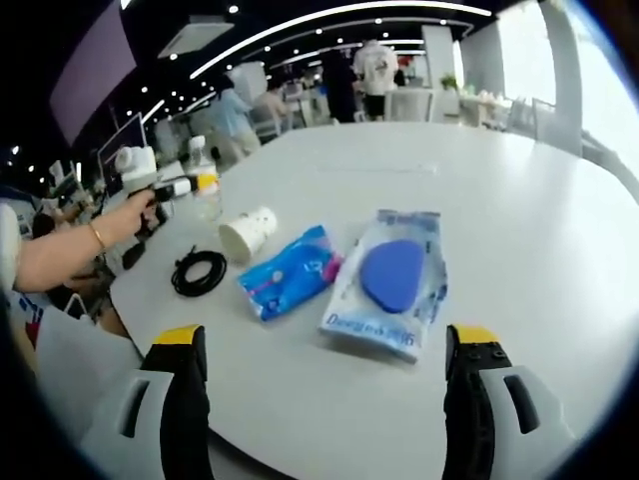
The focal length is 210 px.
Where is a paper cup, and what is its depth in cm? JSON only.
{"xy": [243, 235], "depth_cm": 29.2}
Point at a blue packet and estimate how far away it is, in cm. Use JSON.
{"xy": [283, 282], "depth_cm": 24.9}
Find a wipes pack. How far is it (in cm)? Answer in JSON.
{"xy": [393, 322], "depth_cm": 19.1}
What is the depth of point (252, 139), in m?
2.53
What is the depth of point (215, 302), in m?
0.27
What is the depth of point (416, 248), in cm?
25.7
